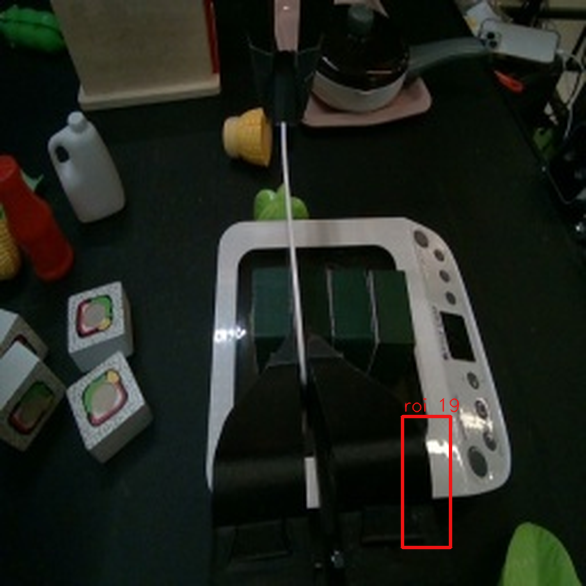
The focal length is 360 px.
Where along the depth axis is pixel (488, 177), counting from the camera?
32.9 cm.
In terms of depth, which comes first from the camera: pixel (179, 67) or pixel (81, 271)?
Pixel (81, 271).
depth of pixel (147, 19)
32.2 cm.
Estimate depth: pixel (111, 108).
35.6 cm.
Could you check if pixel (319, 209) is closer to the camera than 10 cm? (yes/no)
No.
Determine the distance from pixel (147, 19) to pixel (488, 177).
33.0 cm.
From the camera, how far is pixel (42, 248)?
24.8 cm.
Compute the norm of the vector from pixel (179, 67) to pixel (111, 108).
7.6 cm.
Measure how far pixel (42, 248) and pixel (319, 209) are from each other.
20.9 cm.
